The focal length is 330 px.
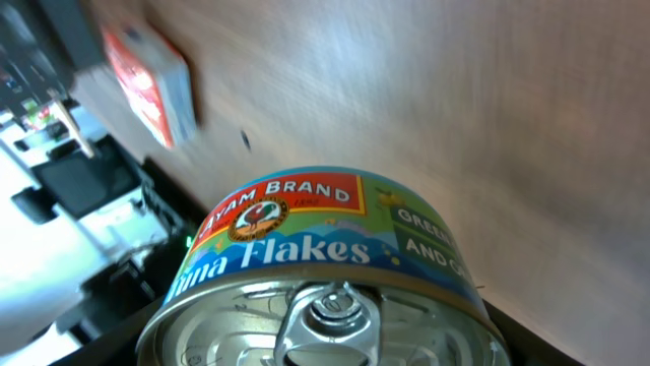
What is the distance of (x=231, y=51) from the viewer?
17.1 centimetres

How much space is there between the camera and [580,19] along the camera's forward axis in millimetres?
72

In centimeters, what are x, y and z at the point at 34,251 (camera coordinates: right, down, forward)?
(-214.7, 51.7, 243.2)

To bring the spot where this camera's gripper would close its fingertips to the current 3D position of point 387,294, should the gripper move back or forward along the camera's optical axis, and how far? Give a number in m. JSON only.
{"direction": "back", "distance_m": 0.036}

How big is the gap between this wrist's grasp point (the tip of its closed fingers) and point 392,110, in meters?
0.07

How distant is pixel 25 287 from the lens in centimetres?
246.7

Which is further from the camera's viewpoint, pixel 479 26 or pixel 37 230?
pixel 37 230

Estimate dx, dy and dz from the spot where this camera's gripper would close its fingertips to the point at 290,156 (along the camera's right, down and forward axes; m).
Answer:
(-0.018, -0.050, 0.096)

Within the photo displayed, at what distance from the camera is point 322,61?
0.432ft

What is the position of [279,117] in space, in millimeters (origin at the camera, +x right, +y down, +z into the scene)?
(-22, -34, 175)

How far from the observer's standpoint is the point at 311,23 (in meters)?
0.12

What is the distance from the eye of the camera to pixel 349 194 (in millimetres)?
68

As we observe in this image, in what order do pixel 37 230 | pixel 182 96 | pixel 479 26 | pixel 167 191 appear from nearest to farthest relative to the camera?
pixel 479 26 → pixel 182 96 → pixel 167 191 → pixel 37 230

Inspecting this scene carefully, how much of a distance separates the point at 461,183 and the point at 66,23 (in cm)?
35.0

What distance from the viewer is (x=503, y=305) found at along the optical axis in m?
0.14

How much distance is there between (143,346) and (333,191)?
0.05m

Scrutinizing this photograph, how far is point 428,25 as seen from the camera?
0.313 feet

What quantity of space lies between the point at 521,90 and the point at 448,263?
5.6 centimetres

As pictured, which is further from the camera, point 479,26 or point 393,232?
point 479,26

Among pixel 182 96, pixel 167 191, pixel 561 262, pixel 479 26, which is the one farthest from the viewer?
pixel 167 191

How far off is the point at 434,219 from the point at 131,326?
0.225 ft

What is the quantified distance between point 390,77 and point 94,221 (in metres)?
3.17

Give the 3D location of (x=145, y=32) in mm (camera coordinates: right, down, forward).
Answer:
(-113, -96, 210)

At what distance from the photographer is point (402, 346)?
6.9 centimetres

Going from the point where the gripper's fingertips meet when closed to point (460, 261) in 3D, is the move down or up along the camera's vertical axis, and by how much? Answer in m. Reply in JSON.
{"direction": "up", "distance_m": 0.018}

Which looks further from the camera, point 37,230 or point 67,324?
point 37,230

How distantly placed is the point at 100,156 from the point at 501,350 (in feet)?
8.69
